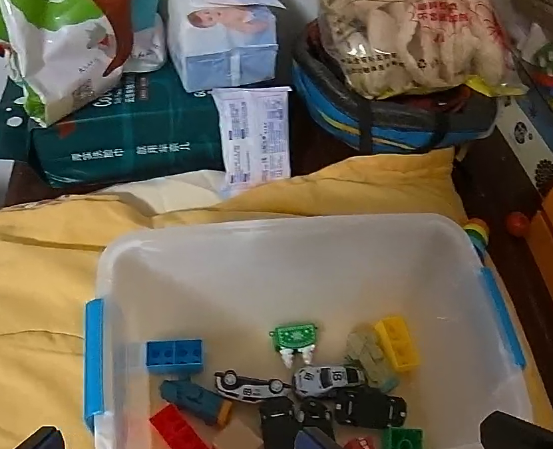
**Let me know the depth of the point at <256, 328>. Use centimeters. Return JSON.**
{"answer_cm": 43.2}

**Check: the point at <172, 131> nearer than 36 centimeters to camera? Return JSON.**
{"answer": false}

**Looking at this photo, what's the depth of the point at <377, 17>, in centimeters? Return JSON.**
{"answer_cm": 51.8}

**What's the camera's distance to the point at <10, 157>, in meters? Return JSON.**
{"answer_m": 0.509}

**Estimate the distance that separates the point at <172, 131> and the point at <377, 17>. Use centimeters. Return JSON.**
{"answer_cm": 26.6}

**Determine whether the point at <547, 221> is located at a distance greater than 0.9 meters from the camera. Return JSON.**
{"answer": false}

